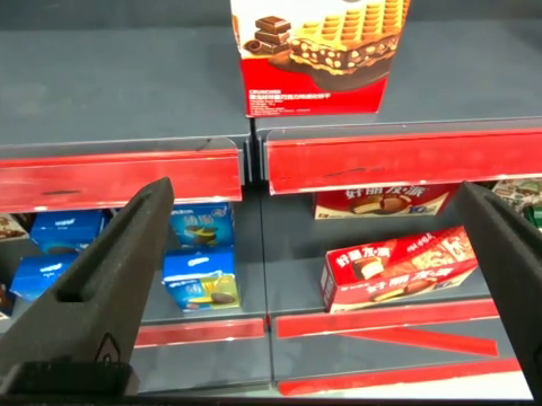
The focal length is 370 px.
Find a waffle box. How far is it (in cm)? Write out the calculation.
Location: (318, 45)
Edges: (241, 58), (392, 58)
Apparent size = 392 - 241 = 151 px
Actual size ~ 9.3 cm
Distance = focal length * actual size / apparent size = 370 * 9.3 / 151 = 22.8 cm
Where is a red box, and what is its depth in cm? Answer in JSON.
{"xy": [399, 201], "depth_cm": 65.2}
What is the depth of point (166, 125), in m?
0.281
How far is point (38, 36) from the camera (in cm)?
32.5
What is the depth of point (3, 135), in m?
0.265
